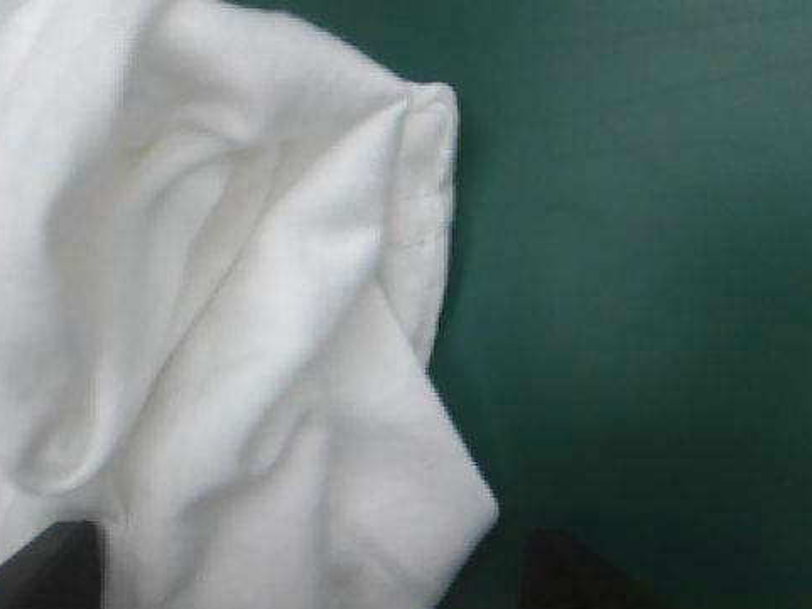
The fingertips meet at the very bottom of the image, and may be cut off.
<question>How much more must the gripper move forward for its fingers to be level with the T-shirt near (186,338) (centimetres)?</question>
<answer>~1.5 cm</answer>
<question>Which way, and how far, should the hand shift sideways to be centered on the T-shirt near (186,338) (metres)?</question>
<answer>left by 0.018 m</answer>
